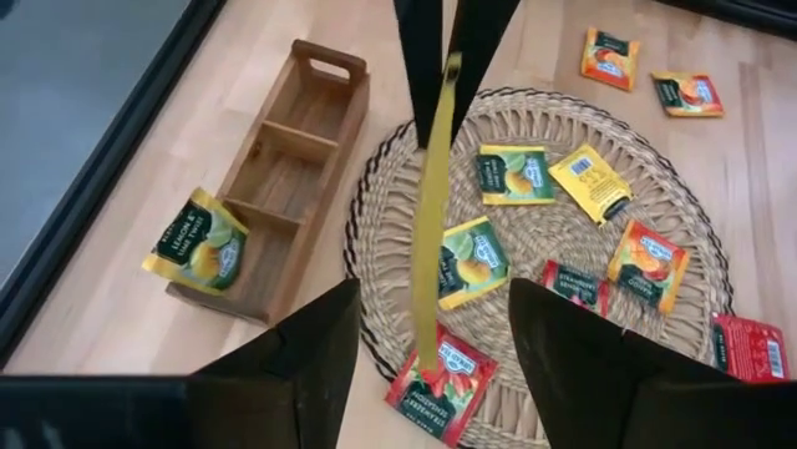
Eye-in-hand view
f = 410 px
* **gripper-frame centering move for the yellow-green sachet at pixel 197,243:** Left by 0.163 metres, down by 0.057 metres
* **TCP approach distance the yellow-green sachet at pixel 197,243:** 0.180 metres
